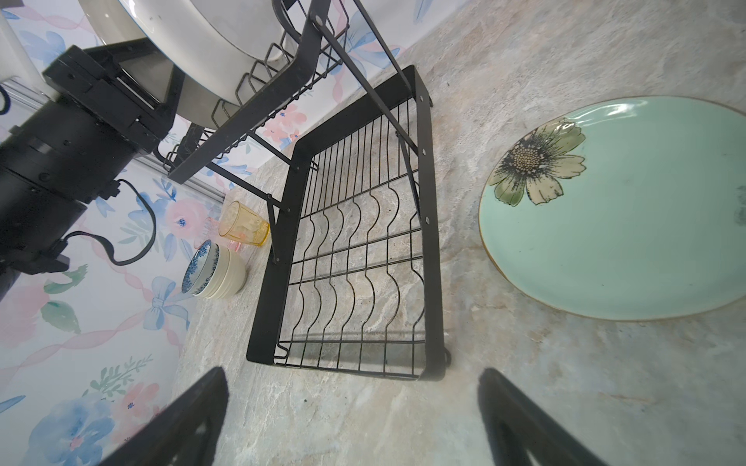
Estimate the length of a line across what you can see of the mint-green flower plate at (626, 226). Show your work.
Real span ≈ 19.3 cm
Edge pixels: (612, 99), (612, 319)
Apparent span = 319 - 99 = 220 px
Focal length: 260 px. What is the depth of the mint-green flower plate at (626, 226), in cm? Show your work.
Depth = focal length × real span / apparent span = 260 × 19.3 / 220 = 22.8 cm
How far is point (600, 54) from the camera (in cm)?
29.6
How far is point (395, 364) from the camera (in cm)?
31.5
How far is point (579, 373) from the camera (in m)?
0.215
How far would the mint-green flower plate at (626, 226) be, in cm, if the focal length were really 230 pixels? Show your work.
Depth = focal length × real span / apparent span = 230 × 19.3 / 220 = 20.2 cm
